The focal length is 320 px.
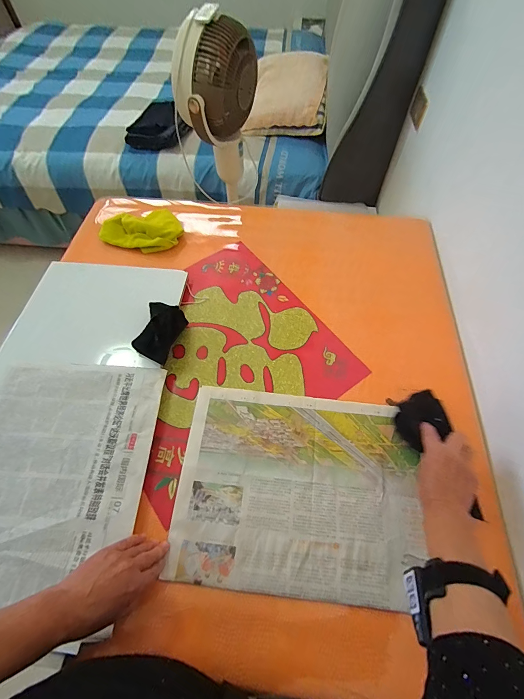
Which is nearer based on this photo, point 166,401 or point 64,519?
point 64,519

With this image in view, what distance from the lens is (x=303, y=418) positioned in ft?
1.708

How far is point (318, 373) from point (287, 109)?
1247mm

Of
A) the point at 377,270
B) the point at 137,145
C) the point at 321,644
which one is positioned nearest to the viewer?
the point at 321,644

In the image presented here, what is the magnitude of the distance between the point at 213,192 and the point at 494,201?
100.0cm

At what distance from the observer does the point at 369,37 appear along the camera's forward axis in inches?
39.56

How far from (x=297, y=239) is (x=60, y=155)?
129.4 centimetres

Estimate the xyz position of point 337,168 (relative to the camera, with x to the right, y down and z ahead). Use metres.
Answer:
(0.278, -0.666, 1.162)

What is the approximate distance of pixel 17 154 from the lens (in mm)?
1328

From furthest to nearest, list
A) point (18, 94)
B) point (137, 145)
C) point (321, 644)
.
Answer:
point (18, 94)
point (137, 145)
point (321, 644)

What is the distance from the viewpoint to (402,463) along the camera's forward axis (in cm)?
48.5

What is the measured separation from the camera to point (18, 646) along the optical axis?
27.5 cm

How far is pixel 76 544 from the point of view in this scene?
0.417 m

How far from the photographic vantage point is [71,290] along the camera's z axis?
2.088 feet

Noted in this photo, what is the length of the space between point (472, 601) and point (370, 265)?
23.14 inches

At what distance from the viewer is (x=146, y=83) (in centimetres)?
174.3

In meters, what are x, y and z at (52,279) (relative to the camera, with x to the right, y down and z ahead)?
(-0.425, -0.142, 0.638)

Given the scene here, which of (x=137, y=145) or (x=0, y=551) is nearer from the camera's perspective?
(x=0, y=551)

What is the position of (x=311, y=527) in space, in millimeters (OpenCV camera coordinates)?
(69, 250, 443)

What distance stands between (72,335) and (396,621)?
700 millimetres

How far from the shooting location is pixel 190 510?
1.484ft

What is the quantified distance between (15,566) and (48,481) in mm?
102

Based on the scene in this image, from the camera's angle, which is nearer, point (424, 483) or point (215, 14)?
point (424, 483)
